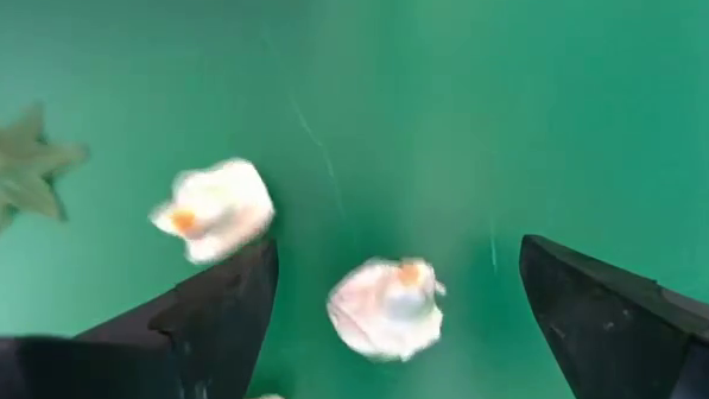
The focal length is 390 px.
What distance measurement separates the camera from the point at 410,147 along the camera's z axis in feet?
0.438

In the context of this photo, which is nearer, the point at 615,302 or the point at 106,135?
the point at 615,302

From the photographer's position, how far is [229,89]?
0.445 feet

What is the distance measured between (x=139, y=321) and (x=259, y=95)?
0.303 feet

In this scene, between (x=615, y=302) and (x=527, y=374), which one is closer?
(x=615, y=302)

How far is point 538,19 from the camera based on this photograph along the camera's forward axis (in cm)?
14.0

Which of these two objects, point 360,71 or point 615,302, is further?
point 360,71

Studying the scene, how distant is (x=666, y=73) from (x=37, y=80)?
0.224 m

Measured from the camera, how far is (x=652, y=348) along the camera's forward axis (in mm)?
64

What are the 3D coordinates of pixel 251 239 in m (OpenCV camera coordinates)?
(-0.033, 0.013, 0.124)

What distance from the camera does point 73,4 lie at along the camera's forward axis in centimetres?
13.8

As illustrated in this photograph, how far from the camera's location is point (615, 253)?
0.429 feet

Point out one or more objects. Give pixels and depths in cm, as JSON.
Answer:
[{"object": "flat green star-shaped leaf", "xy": [19, 169], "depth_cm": 12.7}]

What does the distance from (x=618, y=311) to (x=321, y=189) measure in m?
0.089

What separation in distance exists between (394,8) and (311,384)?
0.437ft

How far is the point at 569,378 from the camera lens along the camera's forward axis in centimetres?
8.7

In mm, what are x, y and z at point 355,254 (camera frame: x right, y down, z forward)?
(0, 18, 129)

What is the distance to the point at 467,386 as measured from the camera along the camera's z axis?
12.6 cm
